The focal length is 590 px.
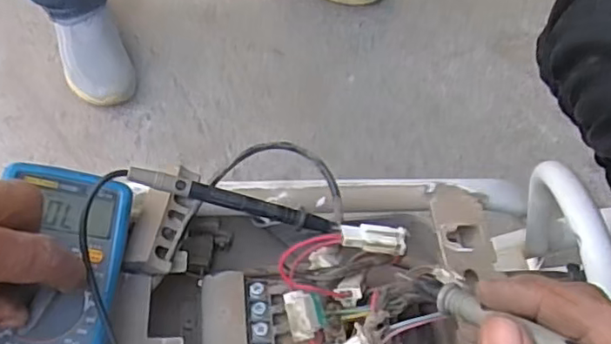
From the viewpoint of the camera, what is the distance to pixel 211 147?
95.1cm

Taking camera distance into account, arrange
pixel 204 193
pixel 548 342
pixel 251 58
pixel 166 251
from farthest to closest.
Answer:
1. pixel 251 58
2. pixel 166 251
3. pixel 204 193
4. pixel 548 342

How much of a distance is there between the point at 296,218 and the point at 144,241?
92 millimetres

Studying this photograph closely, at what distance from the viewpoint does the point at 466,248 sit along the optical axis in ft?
1.222

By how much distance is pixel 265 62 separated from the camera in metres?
1.030

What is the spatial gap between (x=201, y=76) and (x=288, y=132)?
19.2cm

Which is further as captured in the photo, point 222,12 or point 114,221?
point 222,12

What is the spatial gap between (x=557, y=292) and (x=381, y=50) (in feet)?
2.890

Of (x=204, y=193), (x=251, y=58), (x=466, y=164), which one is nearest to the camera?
(x=204, y=193)

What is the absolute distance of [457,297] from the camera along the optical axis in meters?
0.249

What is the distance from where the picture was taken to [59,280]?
0.263 meters

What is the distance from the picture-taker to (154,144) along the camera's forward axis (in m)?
0.947

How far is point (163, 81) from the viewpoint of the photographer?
3.337 ft

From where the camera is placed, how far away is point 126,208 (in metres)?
0.338

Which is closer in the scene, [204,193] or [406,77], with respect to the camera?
[204,193]

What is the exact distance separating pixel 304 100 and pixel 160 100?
0.798 feet

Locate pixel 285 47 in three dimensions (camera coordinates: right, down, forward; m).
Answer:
(-0.035, -0.221, 1.044)

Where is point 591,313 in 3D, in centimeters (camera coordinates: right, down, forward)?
(10.2, 5.0, 21.0)

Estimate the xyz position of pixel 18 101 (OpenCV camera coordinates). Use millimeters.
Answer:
(-482, -119, 989)

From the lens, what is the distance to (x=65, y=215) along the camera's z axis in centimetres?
32.1

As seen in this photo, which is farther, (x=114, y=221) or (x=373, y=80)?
(x=373, y=80)

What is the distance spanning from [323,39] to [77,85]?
430 mm

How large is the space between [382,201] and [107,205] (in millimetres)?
175
